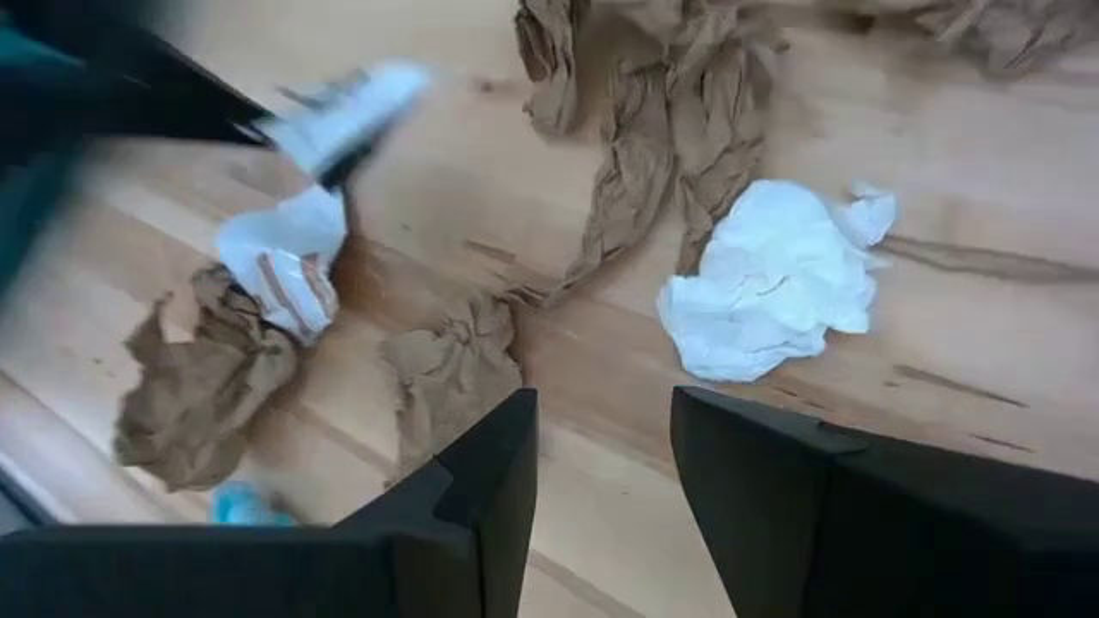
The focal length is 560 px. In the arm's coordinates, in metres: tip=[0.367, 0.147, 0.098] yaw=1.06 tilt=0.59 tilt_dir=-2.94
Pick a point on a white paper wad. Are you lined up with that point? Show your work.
White paper wad: pixel (773, 273)
Going straight down, the gripper lands at: (695, 383)
Gap right in the image ≈ 0.028 m
Gap up in the image ≈ 0.036 m
Image right, in the arm's axes = (cos(yaw), sin(yaw)) = (cos(1.06), sin(1.06)) = (0.489, 0.872)
Image up, in the arm's axes = (-sin(yaw), cos(yaw)) = (-0.872, 0.489)
Move = gap right · image right + gap up · image up = 0.028 · (0.489, 0.872) + 0.036 · (-0.872, 0.489) = (-0.018, 0.042) m
New position = tip + move = (0.367, 0.147) + (-0.018, 0.042) = (0.349, 0.189) m
Length of the move = √((-0.018)² + 0.042²) = 0.046 m
Lined up (within 0.02 m)? 0.046 ≥ 0.02, so no
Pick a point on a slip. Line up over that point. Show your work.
Slip: pixel (354, 105)
Going straight down, the gripper lands at: (695, 383)
Gap right in the image ≈ -0.096 m
Gap up in the image ≈ 0.092 m
Image right, in the arm's axes = (cos(yaw), sin(yaw)) = (cos(1.06), sin(1.06)) = (0.489, 0.872)
Image up, in the arm's axes = (-sin(yaw), cos(yaw)) = (-0.872, 0.489)
Move = gap right · image right + gap up · image up = -0.096 · (0.489, 0.872) + 0.092 · (-0.872, 0.489) = (-0.127, -0.039) m
New position = tip + move = (0.367, 0.147) + (-0.127, -0.039) = (0.240, 0.108) m
Length of the move = √((-0.127)² + (-0.039)²) = 0.133 m
Lined up before moving (within 0.02 m)? 0.133 ≥ 0.02, so no
